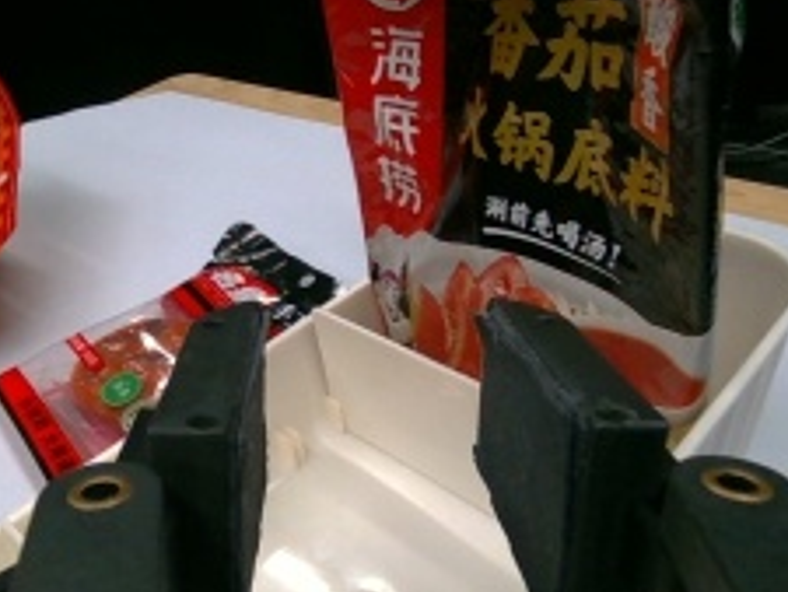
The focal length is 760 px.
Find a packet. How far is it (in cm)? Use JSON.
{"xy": [78, 390], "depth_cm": 32.2}
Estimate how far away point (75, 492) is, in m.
0.069
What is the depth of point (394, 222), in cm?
25.9
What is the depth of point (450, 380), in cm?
23.0
